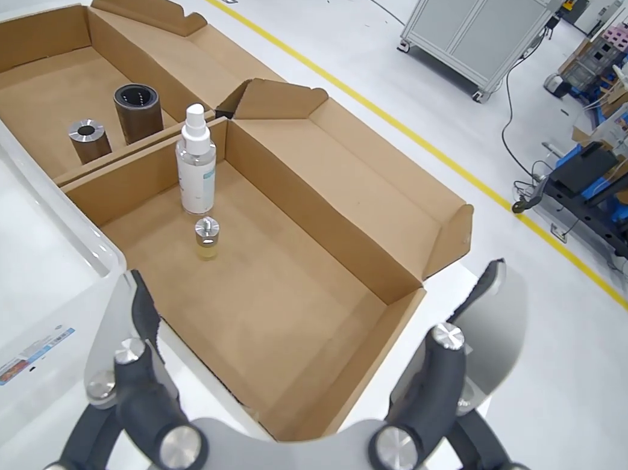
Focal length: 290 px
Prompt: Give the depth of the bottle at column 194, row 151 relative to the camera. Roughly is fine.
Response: Around 29cm

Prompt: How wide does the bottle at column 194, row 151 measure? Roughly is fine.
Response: Around 4cm

